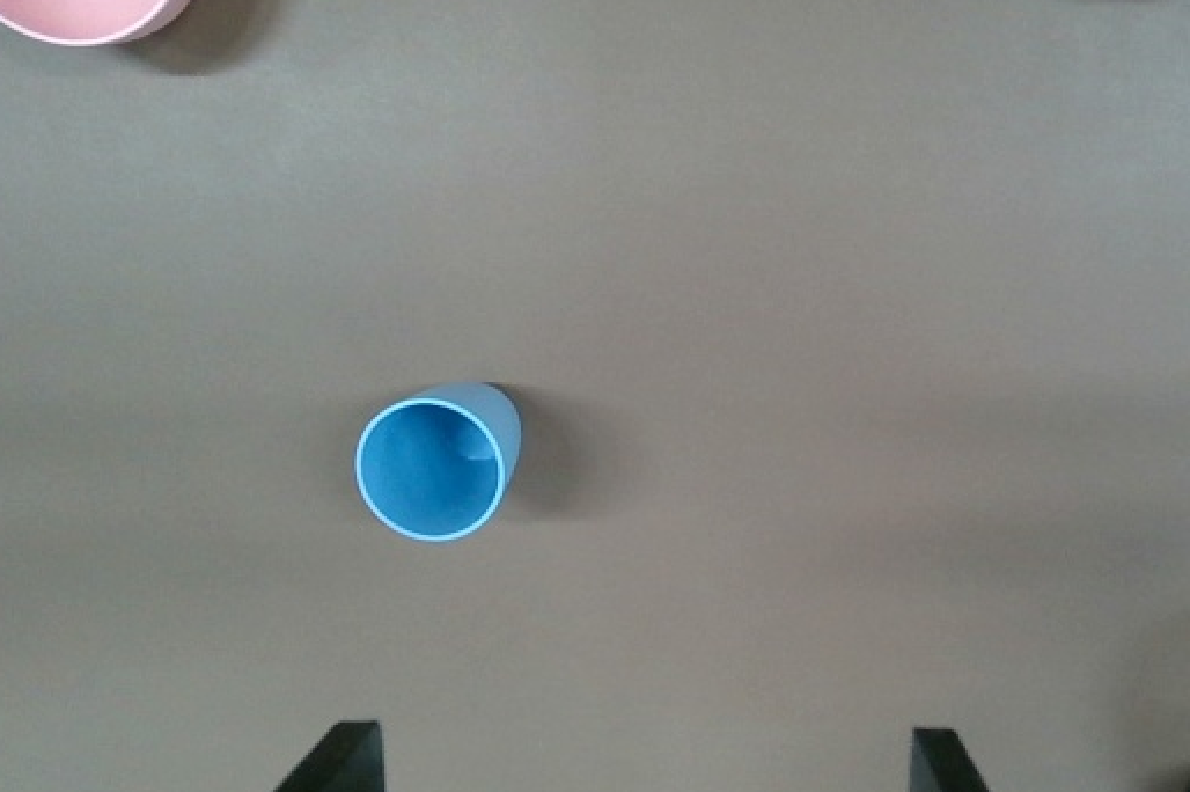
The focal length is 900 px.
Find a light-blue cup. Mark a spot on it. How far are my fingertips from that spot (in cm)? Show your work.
Where the fingertips would meet: pixel (655, 749), depth ≈ 16.4 cm
Light-blue cup: pixel (438, 455), depth ≈ 55.2 cm
Forward = object depth - fingertip depth = 55.2 - 16.4 = 38.8 cm
Right of the fingertips ≈ -15.9 cm
Down from the fingertips ≈ -4.0 cm
Total distance = √(forward² + right² + down²) = √(38.8² + (-15.9)² + (-4.0)²) = 42.1 cm
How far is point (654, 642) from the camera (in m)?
0.612
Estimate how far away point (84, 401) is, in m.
0.569
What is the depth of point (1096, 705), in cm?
62.7
